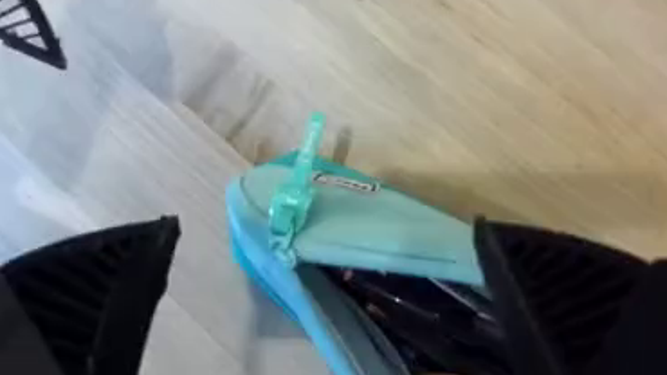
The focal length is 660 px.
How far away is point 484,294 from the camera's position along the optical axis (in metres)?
0.342

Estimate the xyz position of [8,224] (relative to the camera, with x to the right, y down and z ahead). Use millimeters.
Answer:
(-203, 23, 409)

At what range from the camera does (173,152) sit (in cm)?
40.0

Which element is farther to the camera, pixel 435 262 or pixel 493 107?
pixel 493 107

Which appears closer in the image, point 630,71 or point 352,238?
point 352,238

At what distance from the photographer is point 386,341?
1.098 ft

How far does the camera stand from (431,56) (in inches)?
15.20

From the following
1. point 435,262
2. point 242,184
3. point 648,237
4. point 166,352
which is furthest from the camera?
point 166,352

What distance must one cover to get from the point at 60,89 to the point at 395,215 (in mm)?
233

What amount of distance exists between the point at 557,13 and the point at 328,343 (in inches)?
9.09

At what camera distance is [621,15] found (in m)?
0.376

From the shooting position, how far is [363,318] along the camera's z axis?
331 millimetres

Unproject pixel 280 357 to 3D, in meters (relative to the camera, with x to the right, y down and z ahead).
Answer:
(-0.031, 0.100, 0.388)

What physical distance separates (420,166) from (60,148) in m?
0.222

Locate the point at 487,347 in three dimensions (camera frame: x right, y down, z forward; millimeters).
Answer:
(78, 81, 340)

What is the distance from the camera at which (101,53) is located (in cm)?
40.8

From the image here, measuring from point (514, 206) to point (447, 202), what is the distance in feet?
0.122

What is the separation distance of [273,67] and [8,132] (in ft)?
0.570

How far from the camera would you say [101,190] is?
40.4 cm

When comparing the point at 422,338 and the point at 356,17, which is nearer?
the point at 422,338

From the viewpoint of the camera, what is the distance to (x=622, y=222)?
0.371 metres

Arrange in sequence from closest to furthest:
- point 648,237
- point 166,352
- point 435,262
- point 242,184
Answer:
1. point 435,262
2. point 242,184
3. point 648,237
4. point 166,352

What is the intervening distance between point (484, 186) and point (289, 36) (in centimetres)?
14.5
